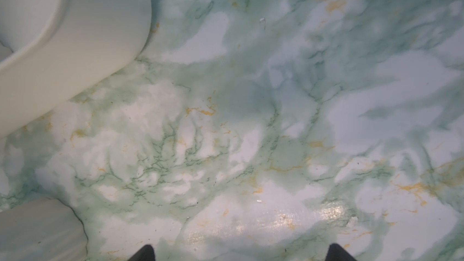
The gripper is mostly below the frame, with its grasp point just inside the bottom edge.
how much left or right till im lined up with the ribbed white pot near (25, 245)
0.195 metres to the left
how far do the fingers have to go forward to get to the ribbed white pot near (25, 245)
0.051 metres
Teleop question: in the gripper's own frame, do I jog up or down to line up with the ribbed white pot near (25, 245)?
down
